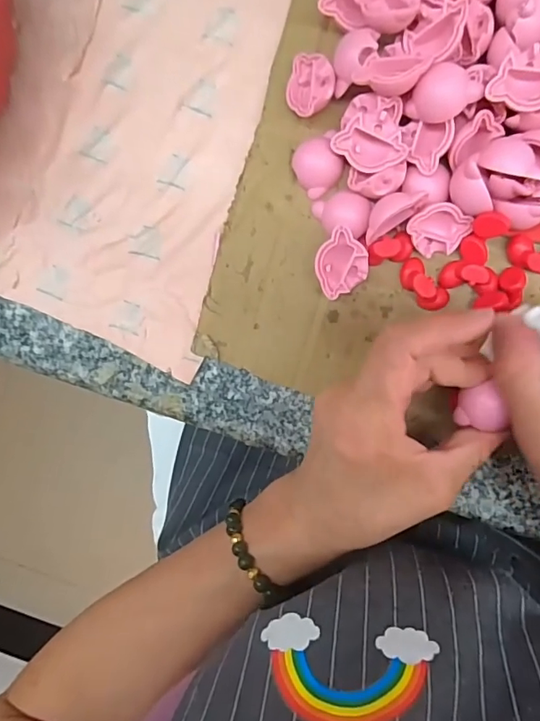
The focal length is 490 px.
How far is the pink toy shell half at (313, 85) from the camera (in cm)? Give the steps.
Endpoints: (308, 53), (308, 117)
Physical size ≈ 3.5 cm
Apparent size = 117 − 53 = 64 px
Depth = focal length × physical size / apparent size = 490 × 3.5 / 64 = 26.8 cm
